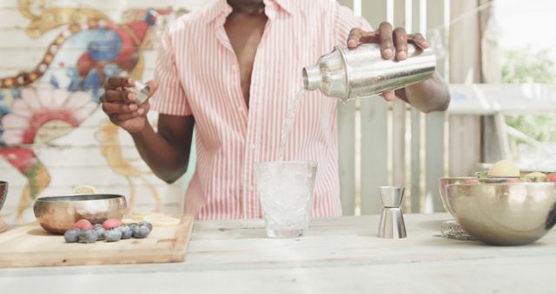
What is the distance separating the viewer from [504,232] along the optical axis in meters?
0.96

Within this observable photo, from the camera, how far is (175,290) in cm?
74

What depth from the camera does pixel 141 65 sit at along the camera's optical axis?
11.9 feet

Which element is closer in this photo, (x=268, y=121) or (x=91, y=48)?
(x=268, y=121)

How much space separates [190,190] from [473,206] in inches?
52.0

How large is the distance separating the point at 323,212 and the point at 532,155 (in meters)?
2.43

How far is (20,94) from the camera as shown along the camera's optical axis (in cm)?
360

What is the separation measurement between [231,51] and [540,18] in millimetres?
2875

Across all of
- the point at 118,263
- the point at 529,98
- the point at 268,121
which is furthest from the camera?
the point at 529,98

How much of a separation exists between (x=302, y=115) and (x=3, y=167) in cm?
246

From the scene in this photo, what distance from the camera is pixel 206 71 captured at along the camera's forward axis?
197 centimetres

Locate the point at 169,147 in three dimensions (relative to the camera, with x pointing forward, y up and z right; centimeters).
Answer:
(218, 0, -41)

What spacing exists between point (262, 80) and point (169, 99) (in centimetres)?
38

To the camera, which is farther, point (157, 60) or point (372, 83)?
point (157, 60)

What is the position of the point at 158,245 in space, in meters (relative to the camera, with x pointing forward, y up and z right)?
(0.91, -0.16, -0.19)

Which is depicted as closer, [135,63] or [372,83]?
[372,83]

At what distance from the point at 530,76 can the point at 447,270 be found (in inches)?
144

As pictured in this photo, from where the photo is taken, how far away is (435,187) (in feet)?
11.1

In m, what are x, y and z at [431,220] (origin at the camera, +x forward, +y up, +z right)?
(1.34, -0.17, 0.36)

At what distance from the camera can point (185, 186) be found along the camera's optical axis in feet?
11.8

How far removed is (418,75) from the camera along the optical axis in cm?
125

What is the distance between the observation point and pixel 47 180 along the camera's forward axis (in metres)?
3.63

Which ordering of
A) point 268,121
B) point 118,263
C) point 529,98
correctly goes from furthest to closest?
point 529,98 > point 268,121 > point 118,263
